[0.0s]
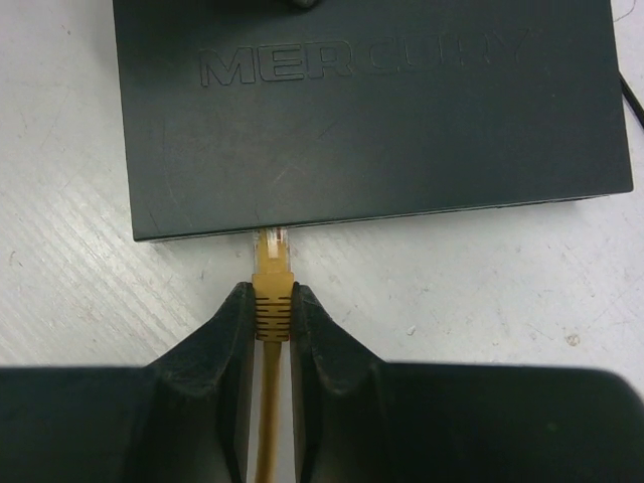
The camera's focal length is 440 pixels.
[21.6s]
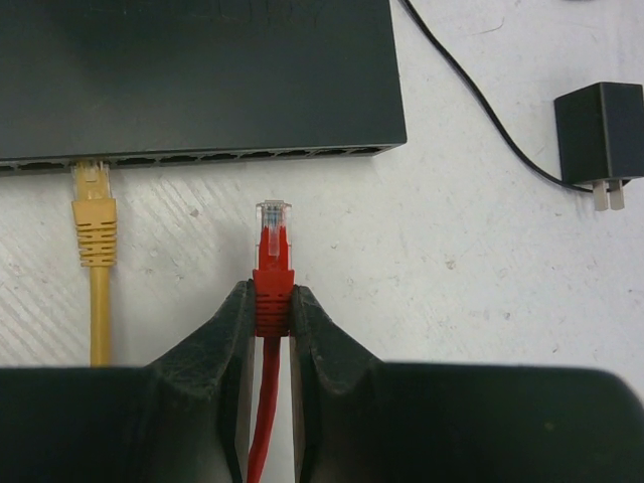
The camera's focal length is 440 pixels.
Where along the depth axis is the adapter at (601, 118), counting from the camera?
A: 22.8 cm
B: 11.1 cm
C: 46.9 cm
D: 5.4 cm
A

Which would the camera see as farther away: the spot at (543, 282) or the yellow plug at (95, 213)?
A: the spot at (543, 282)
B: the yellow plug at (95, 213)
A

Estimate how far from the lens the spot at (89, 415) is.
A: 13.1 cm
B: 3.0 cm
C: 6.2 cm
B

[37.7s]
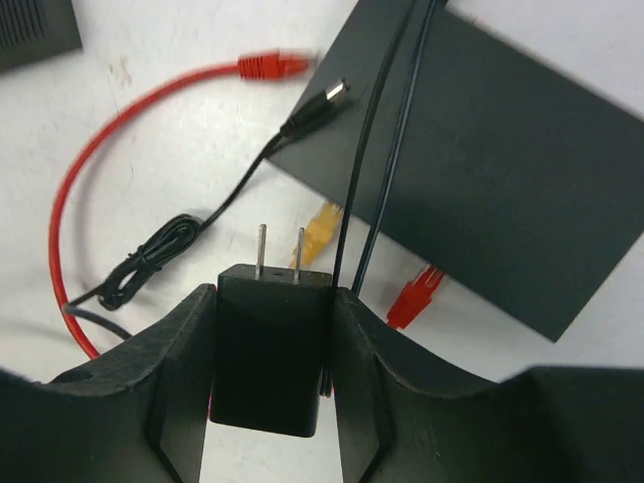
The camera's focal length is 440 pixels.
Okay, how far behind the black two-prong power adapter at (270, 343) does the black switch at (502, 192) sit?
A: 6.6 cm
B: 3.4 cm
A

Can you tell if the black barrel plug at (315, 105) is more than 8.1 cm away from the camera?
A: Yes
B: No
A

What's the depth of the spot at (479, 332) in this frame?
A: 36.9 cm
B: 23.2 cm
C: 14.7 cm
B

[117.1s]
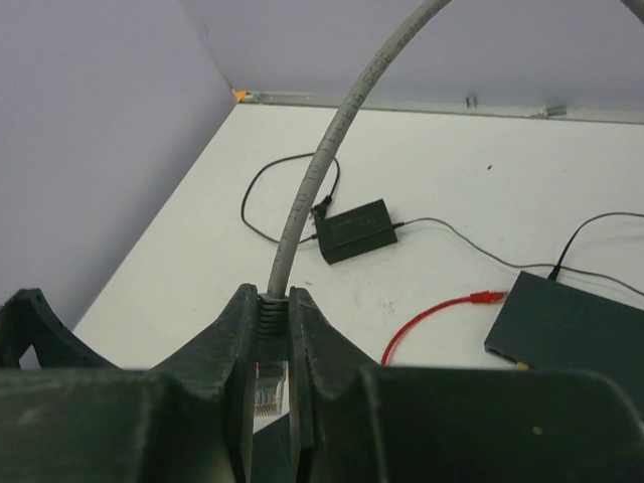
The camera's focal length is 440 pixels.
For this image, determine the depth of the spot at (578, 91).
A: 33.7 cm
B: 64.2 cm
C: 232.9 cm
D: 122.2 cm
B

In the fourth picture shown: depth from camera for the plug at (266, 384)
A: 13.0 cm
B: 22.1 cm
A

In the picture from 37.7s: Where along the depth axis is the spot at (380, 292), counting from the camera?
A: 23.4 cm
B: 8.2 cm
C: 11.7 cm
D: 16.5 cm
A

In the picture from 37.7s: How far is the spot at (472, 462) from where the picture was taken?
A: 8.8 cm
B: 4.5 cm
B

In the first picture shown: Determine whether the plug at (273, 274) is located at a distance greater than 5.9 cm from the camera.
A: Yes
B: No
A

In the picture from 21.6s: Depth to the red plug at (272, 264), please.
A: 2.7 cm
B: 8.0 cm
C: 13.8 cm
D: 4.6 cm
C

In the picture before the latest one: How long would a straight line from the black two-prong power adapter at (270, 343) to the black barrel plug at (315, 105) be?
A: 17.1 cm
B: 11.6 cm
B

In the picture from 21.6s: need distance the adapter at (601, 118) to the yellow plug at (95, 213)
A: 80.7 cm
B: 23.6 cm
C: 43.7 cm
B

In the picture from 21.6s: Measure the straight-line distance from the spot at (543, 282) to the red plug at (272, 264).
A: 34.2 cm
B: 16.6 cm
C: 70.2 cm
B

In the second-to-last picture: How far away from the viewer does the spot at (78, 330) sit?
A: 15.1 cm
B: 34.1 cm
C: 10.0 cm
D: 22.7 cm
D

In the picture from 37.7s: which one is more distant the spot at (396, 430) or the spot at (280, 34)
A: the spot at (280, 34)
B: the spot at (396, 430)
A

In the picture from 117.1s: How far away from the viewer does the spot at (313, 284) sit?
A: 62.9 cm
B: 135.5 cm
A

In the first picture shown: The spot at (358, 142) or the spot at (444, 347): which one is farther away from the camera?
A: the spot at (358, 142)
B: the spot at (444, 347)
B

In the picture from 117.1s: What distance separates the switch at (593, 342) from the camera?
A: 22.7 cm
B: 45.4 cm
B

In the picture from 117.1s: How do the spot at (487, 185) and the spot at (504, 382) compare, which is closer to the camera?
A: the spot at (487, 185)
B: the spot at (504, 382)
B

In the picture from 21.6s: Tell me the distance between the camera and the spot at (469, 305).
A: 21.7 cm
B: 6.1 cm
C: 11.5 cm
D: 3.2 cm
A

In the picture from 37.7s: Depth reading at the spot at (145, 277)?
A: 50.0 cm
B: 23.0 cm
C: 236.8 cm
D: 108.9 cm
B

